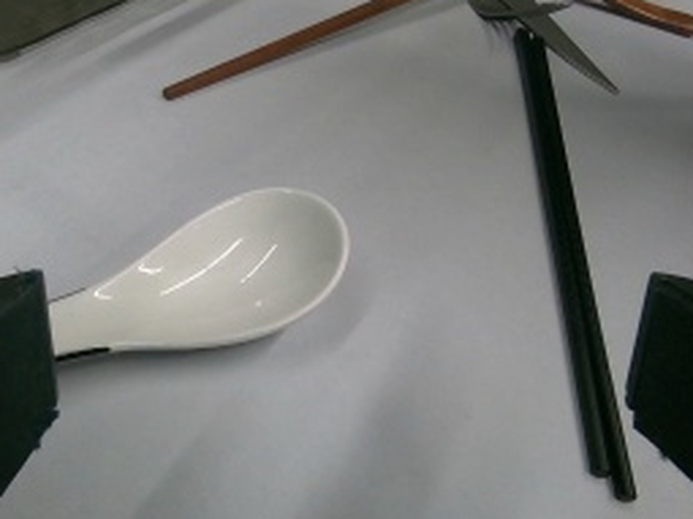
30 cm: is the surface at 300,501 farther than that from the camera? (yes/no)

No.

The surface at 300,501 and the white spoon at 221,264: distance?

Around 6.2 cm.

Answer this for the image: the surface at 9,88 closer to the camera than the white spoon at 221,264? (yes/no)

No.

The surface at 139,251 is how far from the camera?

Around 16.4 cm.

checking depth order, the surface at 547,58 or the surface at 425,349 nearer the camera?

The surface at 425,349.

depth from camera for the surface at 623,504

Around 15.6 cm.

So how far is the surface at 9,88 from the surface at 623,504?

Around 22.5 cm.

